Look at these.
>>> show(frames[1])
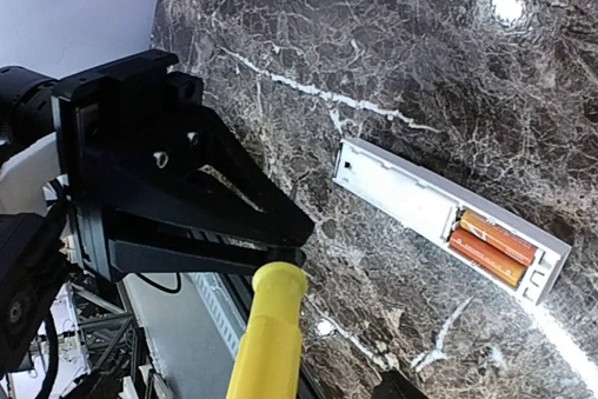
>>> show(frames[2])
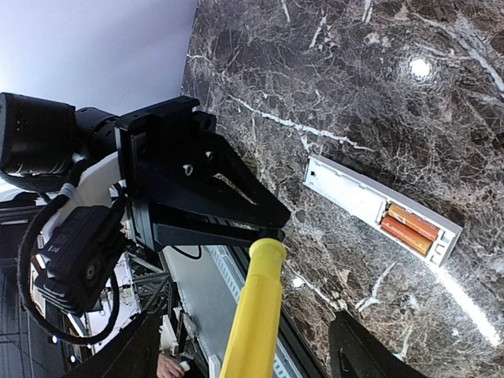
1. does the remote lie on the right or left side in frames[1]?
Right.
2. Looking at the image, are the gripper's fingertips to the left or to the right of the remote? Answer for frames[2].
Left.
